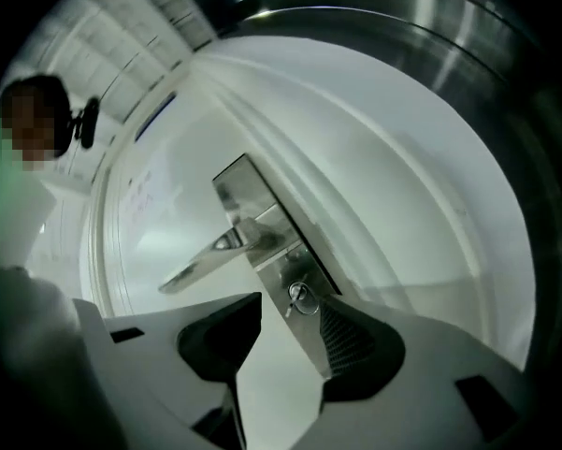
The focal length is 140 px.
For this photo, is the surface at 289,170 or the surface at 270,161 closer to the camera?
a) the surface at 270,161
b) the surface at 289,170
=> b
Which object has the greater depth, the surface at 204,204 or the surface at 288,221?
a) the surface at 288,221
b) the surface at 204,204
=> b
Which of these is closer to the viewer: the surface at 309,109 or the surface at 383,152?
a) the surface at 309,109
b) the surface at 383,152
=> b
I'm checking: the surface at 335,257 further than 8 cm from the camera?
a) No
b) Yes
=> b
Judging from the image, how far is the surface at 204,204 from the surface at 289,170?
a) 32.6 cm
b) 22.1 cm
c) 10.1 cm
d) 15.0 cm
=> d
